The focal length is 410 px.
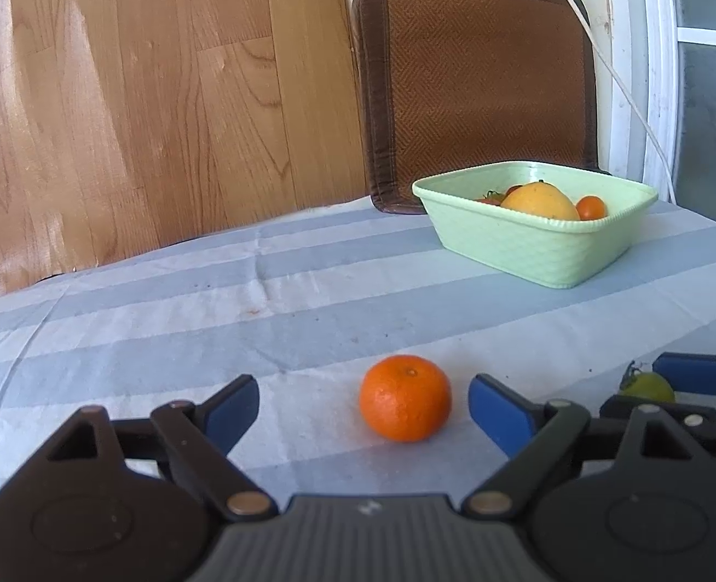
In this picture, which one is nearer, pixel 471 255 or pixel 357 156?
pixel 471 255

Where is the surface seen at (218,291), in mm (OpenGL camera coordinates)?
(-110, -1, -308)

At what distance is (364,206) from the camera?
507mm

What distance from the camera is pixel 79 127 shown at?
0.373m

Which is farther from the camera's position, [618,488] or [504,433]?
[504,433]

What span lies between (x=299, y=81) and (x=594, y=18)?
489mm

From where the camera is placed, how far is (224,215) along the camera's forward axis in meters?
0.476

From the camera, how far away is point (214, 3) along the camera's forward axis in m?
0.355

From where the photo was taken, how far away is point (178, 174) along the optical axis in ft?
1.433

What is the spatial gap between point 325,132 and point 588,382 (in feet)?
1.312

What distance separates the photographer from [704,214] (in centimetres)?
44.3

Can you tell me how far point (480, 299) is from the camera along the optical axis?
0.257m

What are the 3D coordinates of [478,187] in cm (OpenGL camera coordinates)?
(11.7, 10.1, -37.7)

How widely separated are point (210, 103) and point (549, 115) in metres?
0.459

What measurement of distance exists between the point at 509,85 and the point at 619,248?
1.033ft

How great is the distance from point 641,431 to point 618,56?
689 mm

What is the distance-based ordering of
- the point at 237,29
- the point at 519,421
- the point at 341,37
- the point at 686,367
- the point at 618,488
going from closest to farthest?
the point at 618,488, the point at 519,421, the point at 686,367, the point at 237,29, the point at 341,37

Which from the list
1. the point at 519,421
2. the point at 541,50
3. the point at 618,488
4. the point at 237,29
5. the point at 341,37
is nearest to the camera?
the point at 618,488

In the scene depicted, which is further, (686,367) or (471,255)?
(471,255)

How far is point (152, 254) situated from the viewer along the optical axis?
44.0cm

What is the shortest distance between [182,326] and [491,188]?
1.015 feet

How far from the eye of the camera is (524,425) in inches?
4.04

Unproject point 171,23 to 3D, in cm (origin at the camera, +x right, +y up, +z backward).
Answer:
(-21.5, 30.2, -35.3)
